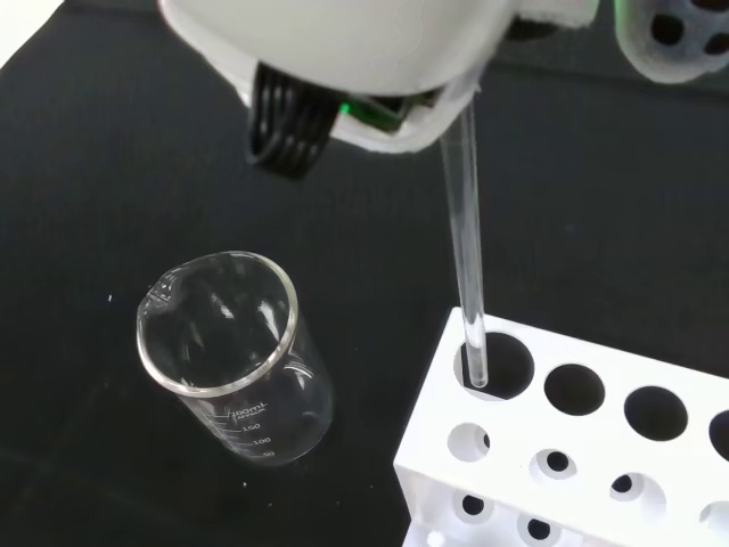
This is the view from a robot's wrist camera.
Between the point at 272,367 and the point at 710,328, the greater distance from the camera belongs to the point at 710,328.
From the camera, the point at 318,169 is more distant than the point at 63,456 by 83 millimetres.
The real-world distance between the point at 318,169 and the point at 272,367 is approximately 209 millimetres.
